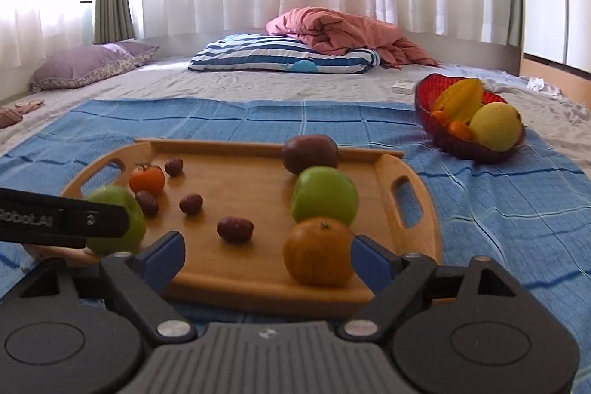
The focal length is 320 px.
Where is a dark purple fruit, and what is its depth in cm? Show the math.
Position in the image: (235, 229)
Endpoints: (217, 230), (252, 230)
Span in the image = 252 - 217 = 35 px
True span: about 3.0 cm
Depth = focal length * true span / span in the image = 320 * 3.0 / 35 = 27.4 cm
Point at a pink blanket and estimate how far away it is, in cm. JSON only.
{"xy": [328, 31], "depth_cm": 107.8}
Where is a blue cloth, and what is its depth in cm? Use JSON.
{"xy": [531, 212], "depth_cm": 28.4}
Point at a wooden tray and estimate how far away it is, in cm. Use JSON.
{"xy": [240, 179], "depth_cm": 37.5}
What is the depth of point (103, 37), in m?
1.496
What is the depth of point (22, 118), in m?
0.742
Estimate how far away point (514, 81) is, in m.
1.081
